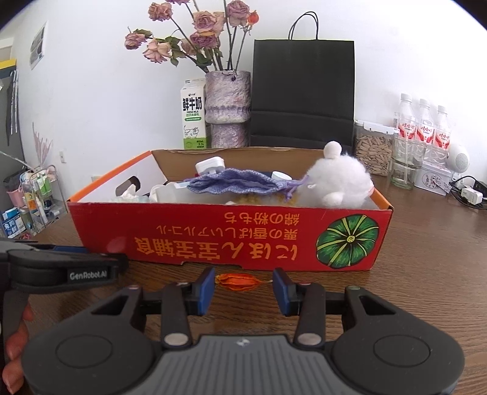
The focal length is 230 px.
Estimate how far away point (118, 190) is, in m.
0.280
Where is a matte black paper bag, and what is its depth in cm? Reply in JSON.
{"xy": [303, 84], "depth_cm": 45.2}
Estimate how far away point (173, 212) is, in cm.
18.1
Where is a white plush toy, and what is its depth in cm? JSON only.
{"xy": [338, 181], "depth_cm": 15.5}
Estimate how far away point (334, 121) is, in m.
0.460
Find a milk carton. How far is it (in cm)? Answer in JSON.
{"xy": [195, 131], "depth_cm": 62.3}
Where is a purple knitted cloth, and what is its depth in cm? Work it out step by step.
Pixel: (232, 180)
Edge pixels: (243, 194), (245, 170)
Apparent size = sqrt((245 - 243)**2 + (194 - 170)**2) = 24 px
Actual size ~ 1.9 cm
Depth = focal length * actual size / apparent size = 230 * 1.9 / 24 = 18.2 cm
